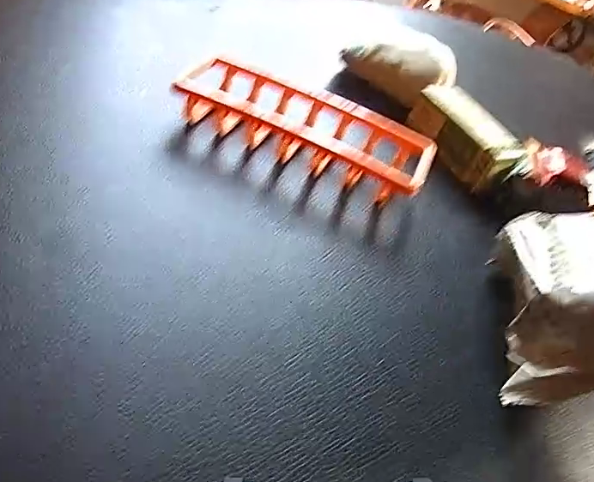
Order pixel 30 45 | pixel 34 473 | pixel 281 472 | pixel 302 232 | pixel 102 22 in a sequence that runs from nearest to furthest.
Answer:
pixel 34 473, pixel 281 472, pixel 302 232, pixel 30 45, pixel 102 22

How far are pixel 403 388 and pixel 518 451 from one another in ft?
0.191

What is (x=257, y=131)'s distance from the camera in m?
0.290

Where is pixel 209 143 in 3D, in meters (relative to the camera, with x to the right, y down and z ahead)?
(-0.046, -0.052, 0.274)

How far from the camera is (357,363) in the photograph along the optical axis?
20.3 centimetres

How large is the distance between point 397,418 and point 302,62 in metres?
0.268

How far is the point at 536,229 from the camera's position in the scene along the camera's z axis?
0.233m

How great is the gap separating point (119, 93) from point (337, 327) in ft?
0.614

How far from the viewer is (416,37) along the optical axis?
1.170 ft

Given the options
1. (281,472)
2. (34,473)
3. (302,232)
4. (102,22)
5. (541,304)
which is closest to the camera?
(34,473)

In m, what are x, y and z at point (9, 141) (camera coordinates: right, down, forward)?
(-0.146, -0.058, 0.241)

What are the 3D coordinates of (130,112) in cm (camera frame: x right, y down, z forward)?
(-9.1, -7.4, 27.8)

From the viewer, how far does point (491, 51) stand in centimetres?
52.8

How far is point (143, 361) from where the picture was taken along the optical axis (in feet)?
0.589

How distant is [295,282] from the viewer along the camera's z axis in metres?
0.223

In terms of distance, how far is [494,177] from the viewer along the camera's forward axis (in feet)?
1.002

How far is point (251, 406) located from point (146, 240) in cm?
8.6

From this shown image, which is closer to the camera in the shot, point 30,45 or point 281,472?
point 281,472

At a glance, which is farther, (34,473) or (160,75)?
(160,75)

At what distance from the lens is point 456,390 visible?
20.7cm

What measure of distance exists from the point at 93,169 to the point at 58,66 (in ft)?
0.360

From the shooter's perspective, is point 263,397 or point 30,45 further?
point 30,45

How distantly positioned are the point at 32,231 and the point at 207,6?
0.273 m
